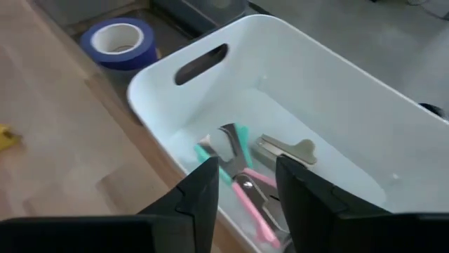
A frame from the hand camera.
Operator: A vertical line starts at the photo's centre and slides sideways. To reach a side edge without ever crossing the yellow stapler, which way should it slide, left or right?
Robot: Right.
Operator: Reading across the image the way English is read, which one comes later, the yellow stapler or the purple tape roll?
Robot: The purple tape roll.
Operator: To approach the purple tape roll from its side facing toward the gripper, should you come in from the left or right, in the camera's view?
Robot: Right.
Operator: If the photo is revealed on screen with an upward wipe, which of the yellow stapler or the purple tape roll shows up first?
Robot: The yellow stapler.
